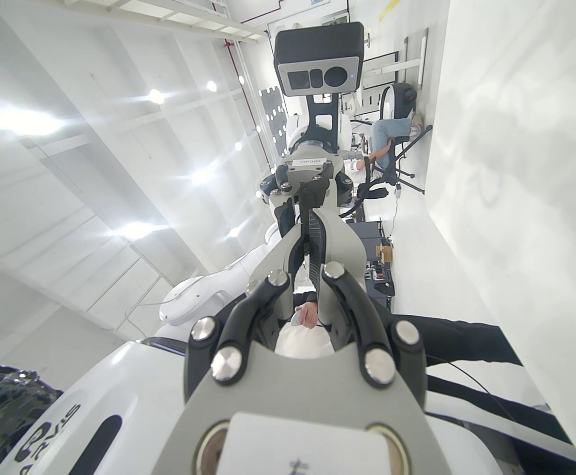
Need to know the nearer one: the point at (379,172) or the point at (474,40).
The point at (474,40)
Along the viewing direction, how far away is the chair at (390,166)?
Approximately 2.15 metres
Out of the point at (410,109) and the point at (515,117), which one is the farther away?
The point at (410,109)
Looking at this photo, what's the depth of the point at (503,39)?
Approximately 0.19 metres
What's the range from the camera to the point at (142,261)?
Approximately 3.04 metres
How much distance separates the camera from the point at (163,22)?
Approximately 3.33 metres
